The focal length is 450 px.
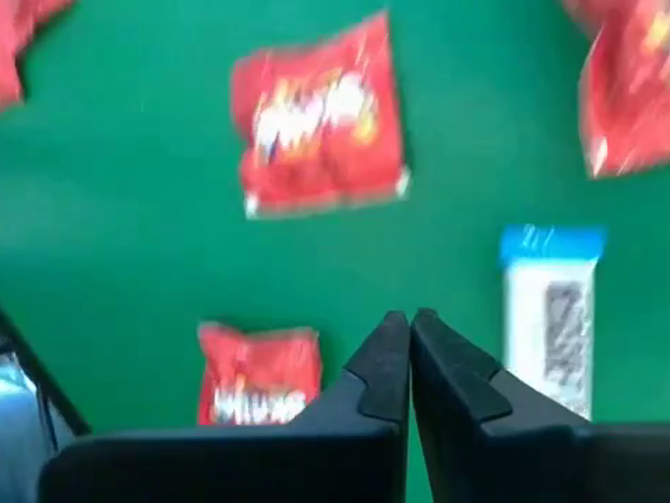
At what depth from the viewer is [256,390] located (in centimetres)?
22.4

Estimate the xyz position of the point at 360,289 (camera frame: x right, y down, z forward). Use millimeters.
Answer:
(12, 17, 201)

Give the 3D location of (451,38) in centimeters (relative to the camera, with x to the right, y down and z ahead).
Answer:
(4.5, -8.2, 17.0)

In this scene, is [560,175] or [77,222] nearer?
[560,175]

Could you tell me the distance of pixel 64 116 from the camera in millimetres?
291

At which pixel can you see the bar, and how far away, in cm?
(550, 329), 16.1 cm

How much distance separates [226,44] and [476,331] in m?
0.18

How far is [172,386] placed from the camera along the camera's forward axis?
0.882 feet

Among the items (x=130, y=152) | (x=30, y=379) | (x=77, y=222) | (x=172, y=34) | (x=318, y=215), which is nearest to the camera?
(x=318, y=215)

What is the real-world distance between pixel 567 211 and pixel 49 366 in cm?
34.6

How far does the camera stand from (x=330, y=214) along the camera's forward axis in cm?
20.5

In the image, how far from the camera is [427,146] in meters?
0.18

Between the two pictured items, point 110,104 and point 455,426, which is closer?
point 455,426

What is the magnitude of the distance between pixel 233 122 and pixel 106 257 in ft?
0.41

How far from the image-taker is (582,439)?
3.4 cm

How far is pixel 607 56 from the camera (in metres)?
0.14

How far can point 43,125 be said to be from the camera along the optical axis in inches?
11.92

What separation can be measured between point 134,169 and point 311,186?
0.12 m
